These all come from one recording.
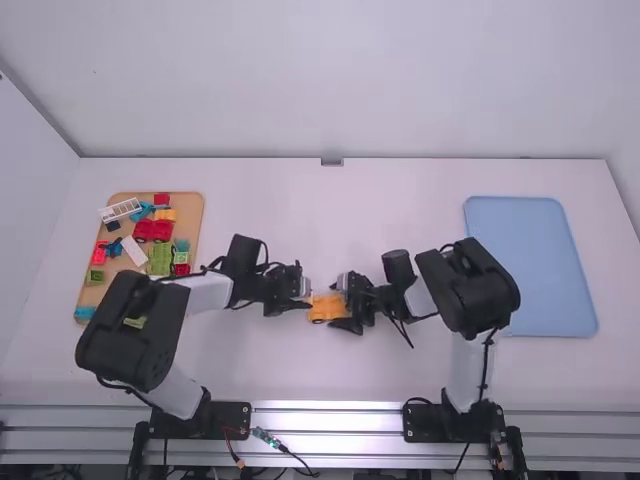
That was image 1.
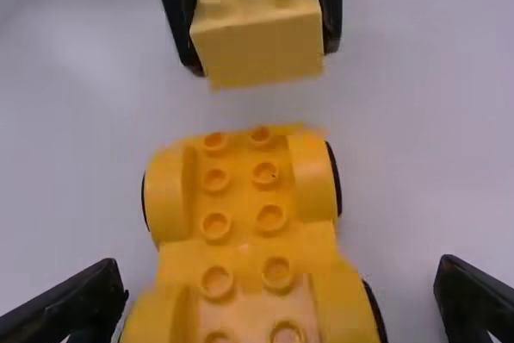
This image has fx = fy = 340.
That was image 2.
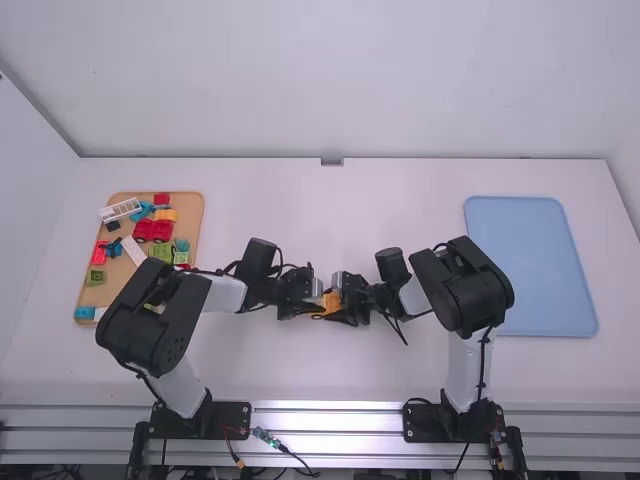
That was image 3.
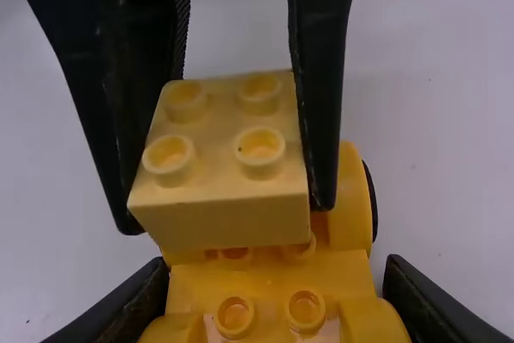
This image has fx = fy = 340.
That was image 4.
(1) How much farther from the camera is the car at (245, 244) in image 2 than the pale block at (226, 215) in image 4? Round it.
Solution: 3 cm
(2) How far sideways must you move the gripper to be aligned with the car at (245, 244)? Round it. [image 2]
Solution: left 1 cm
